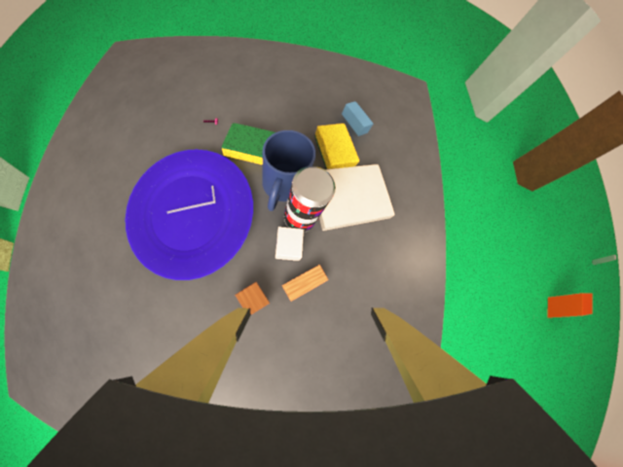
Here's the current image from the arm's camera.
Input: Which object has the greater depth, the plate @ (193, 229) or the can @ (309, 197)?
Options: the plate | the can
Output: the plate
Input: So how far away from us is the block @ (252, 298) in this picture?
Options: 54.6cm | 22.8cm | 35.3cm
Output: 35.3cm
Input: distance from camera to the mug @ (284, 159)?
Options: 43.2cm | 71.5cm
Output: 43.2cm
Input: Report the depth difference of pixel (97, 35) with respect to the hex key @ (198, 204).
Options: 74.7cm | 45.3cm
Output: 74.7cm
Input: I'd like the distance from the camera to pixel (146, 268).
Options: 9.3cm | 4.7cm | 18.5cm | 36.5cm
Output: 36.5cm
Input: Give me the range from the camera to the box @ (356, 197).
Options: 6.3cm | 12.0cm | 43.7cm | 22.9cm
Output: 43.7cm
